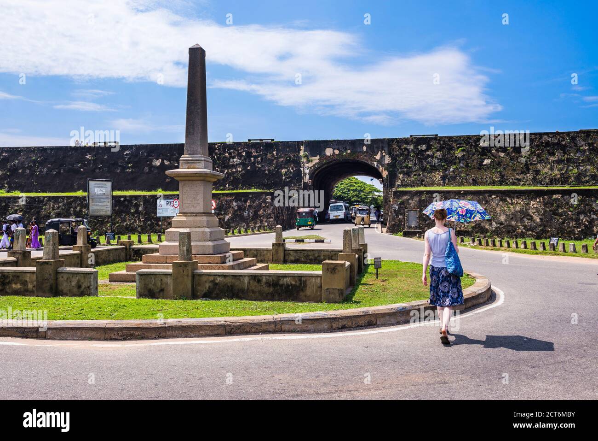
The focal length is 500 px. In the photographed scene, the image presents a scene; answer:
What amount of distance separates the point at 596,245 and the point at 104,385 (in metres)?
12.8

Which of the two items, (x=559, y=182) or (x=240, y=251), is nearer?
(x=240, y=251)

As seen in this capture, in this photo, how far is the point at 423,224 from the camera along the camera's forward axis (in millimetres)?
32406

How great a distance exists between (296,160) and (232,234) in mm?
9582

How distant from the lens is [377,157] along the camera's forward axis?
3847cm

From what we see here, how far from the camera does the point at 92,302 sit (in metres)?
8.46

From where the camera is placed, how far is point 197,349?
6.20 meters

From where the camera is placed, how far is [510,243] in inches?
941

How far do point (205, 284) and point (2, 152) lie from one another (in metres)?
41.4

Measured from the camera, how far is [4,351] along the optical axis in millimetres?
6102

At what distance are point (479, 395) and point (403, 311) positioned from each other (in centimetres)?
331

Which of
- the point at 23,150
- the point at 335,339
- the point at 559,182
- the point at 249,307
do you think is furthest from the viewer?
the point at 23,150

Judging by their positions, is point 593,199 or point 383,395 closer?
point 383,395

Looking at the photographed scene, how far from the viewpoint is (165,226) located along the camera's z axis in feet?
124

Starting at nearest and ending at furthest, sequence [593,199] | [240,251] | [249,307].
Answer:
[249,307] → [240,251] → [593,199]

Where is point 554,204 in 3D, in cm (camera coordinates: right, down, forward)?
(1492, -91, 2920)

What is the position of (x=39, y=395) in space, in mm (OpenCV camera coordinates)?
(-2342, 1575, 4520)

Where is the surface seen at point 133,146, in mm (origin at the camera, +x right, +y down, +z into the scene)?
(-13751, -6120, 41594)

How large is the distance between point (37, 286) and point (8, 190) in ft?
126

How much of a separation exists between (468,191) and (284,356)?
91.1ft

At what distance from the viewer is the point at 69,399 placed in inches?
174

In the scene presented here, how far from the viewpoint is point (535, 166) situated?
3525 cm

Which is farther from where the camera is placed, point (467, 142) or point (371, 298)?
point (467, 142)
